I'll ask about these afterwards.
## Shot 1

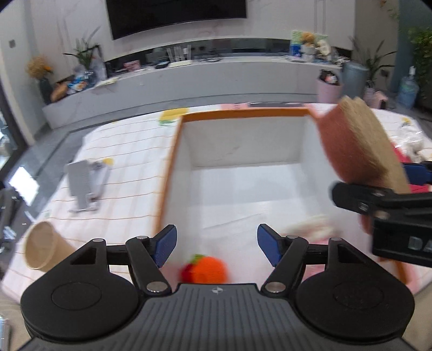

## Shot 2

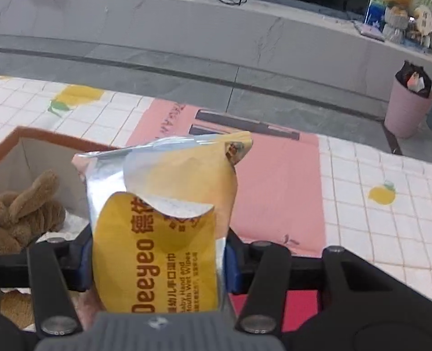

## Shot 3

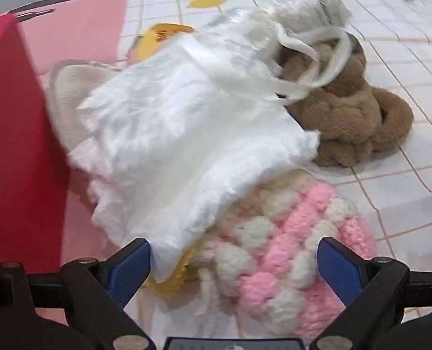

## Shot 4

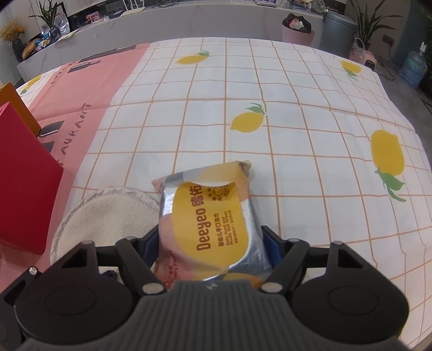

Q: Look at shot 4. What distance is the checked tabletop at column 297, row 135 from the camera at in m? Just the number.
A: 0.207
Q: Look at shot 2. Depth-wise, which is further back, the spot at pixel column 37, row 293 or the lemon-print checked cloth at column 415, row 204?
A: lemon-print checked cloth at column 415, row 204
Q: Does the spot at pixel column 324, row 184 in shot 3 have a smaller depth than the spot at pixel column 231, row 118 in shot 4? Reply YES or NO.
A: YES
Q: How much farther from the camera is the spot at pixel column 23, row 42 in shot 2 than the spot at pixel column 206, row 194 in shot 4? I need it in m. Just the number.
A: 1.548
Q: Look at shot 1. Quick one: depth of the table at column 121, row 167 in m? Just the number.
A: 0.393
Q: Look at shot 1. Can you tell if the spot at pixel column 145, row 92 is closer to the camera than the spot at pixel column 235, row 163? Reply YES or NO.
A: NO
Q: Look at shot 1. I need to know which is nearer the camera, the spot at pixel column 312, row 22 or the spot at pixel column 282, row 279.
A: spot at pixel column 282, row 279
